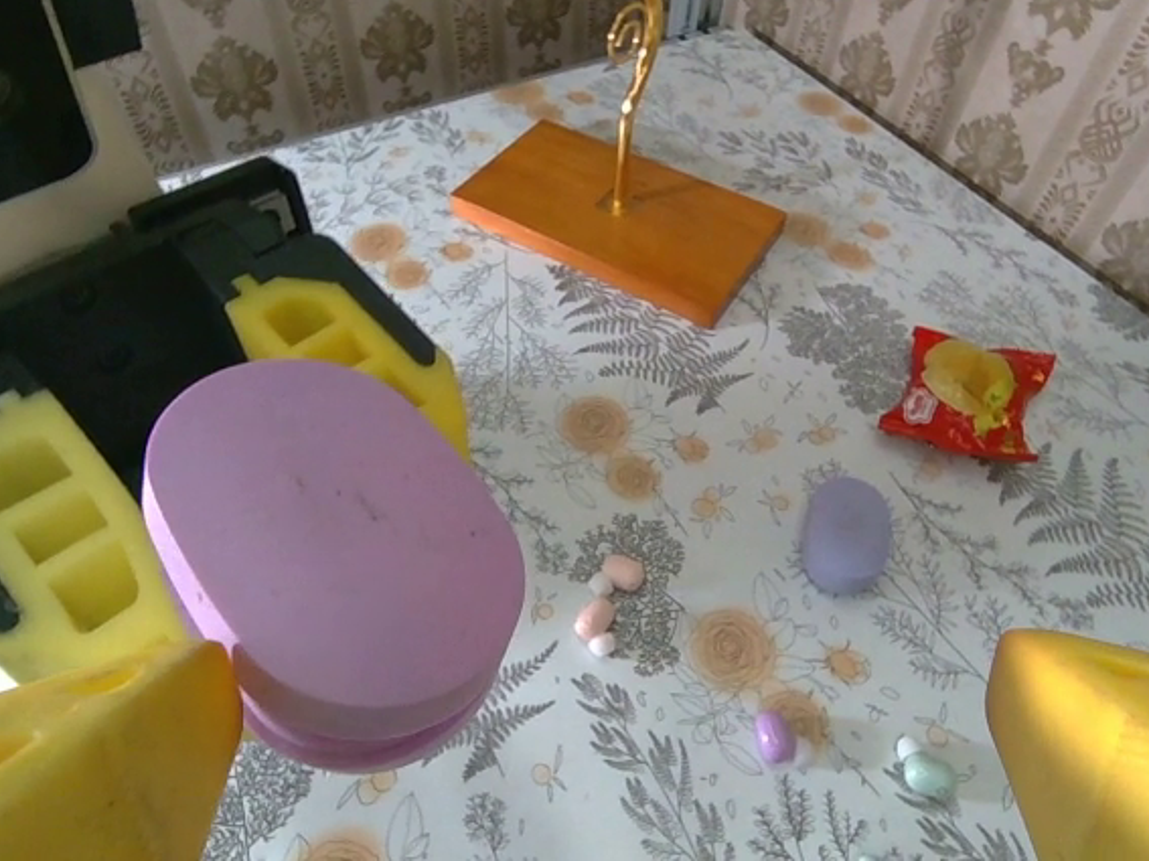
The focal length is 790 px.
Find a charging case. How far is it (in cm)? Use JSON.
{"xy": [331, 541], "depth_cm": 10.1}
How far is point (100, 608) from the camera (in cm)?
11.5
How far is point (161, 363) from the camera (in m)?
0.163
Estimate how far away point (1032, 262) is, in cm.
57.4
